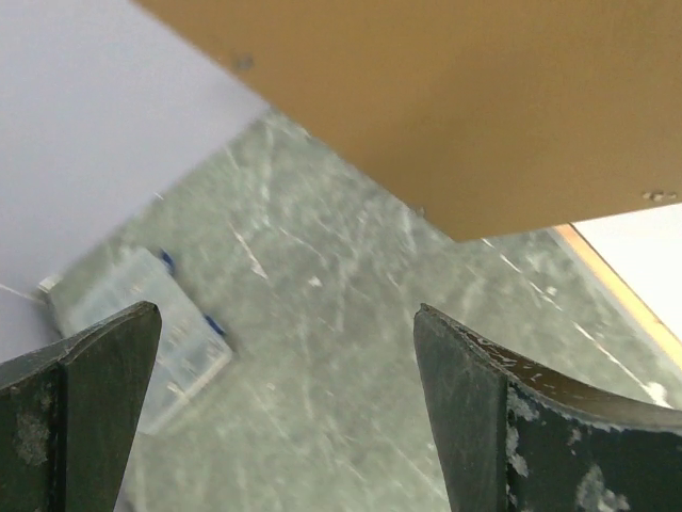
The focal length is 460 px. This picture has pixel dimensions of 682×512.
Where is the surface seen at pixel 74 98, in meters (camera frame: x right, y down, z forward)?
(-0.307, -0.181, 0.502)

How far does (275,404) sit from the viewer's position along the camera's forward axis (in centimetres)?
51.3

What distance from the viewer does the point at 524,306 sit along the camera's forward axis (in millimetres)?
500

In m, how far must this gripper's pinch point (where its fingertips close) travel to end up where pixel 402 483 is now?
0.381

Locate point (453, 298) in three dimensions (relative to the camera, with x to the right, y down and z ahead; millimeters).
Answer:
(123, 46, 520)

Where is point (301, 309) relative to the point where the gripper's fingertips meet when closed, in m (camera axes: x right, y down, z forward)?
(-0.030, 0.046, 0.404)

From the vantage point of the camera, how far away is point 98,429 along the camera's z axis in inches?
4.00

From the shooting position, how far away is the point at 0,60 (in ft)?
1.410

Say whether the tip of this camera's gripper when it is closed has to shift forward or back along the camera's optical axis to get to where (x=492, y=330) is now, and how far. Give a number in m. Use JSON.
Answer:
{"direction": "forward", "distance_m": 0.350}

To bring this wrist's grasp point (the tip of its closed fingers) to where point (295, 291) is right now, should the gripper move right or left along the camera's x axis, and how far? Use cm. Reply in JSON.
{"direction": "left", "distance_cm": 3.8}

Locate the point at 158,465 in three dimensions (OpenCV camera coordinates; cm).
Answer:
(-21.2, 24.3, 51.3)

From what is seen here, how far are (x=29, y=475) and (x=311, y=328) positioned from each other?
468 mm

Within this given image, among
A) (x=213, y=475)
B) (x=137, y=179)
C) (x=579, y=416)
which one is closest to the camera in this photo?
(x=579, y=416)

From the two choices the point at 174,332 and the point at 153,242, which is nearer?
the point at 174,332

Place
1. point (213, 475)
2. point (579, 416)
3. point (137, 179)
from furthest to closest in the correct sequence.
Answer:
point (137, 179) > point (213, 475) > point (579, 416)

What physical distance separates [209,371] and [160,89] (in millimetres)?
352

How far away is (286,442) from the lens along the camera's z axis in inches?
19.51

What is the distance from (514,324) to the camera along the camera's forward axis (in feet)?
1.625

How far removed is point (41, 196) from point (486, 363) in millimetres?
631

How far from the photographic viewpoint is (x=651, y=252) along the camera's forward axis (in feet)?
1.631

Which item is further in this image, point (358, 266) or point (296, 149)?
point (296, 149)

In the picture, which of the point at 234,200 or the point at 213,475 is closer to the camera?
the point at 213,475

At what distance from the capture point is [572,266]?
508 millimetres

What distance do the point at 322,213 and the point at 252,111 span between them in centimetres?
20.7

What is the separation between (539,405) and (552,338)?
452 millimetres

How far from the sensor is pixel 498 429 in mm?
88

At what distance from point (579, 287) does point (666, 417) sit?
1.556 feet
